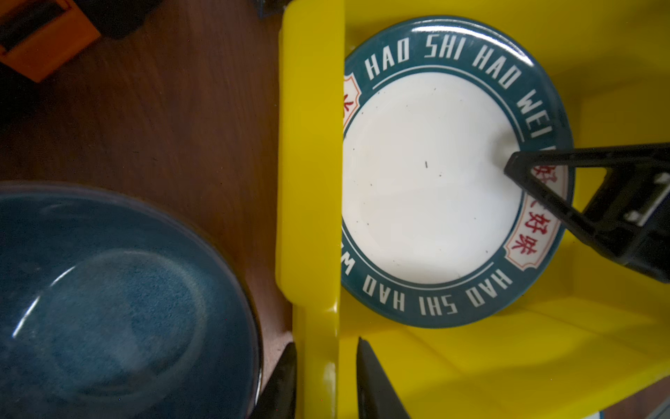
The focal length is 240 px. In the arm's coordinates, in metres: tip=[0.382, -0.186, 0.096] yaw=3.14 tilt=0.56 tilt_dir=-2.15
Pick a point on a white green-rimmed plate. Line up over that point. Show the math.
White green-rimmed plate: pixel (450, 242)
Where the gripper would land: (327, 354)
Error right in the picture: about 0.125 m
Error up in the picture: about 0.032 m
Picture right, in the arm's axes = (cos(yaw), sin(yaw)) = (cos(3.14), sin(3.14)) = (-1.000, 0.002)
Picture up, in the arm's axes = (-sin(yaw), cos(yaw)) = (-0.002, -1.000)
Move = error right * picture right + error up * picture up = 0.125 * (-1.000, 0.002) + 0.032 * (-0.002, -1.000) = (-0.125, -0.032) m
Goal = tip + move = (0.382, -0.186) + (-0.125, -0.032) = (0.257, -0.218) m
Length of the move = sqrt((-0.125)^2 + (-0.032)^2) = 0.129 m
Lined up before the move (within 0.02 m)? 0.129 >= 0.02, so no
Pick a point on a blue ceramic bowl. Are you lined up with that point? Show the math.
Blue ceramic bowl: pixel (129, 330)
Where the gripper would land: (327, 354)
Error right in the picture: about -0.094 m
Error up in the picture: about -0.008 m, ignoring height (the point only appears above the landing spot because of the viewpoint)
Picture right, in the arm's axes = (cos(yaw), sin(yaw)) = (cos(3.14), sin(3.14)) = (-1.000, 0.002)
Picture up, in the arm's axes = (-sin(yaw), cos(yaw)) = (-0.002, -1.000)
Move = error right * picture right + error up * picture up = -0.094 * (-1.000, 0.002) + (-0.008) * (-0.002, -1.000) = (0.094, 0.008) m
Goal = tip + move = (0.382, -0.186) + (0.094, 0.008) = (0.476, -0.178) m
Length of the move = sqrt(0.094^2 + 0.008^2) = 0.094 m
Lined up (within 0.02 m)? 0.094 >= 0.02, so no
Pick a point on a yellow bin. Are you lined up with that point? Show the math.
Yellow bin: pixel (573, 348)
Where the gripper would land: (327, 354)
Error right in the picture: about 0.193 m
Error up in the picture: about -0.038 m, ignoring height (the point only appears above the landing spot because of the viewpoint)
Picture right, in the arm's axes = (cos(yaw), sin(yaw)) = (cos(3.14), sin(3.14)) = (-1.000, 0.002)
Picture up, in the arm's axes = (-sin(yaw), cos(yaw)) = (-0.002, -1.000)
Move = error right * picture right + error up * picture up = 0.193 * (-1.000, 0.002) + (-0.038) * (-0.002, -1.000) = (-0.193, 0.038) m
Goal = tip + move = (0.382, -0.186) + (-0.193, 0.038) = (0.189, -0.148) m
Length of the move = sqrt((-0.193)^2 + 0.038^2) = 0.197 m
Lined up (within 0.02 m)? 0.197 >= 0.02, so no
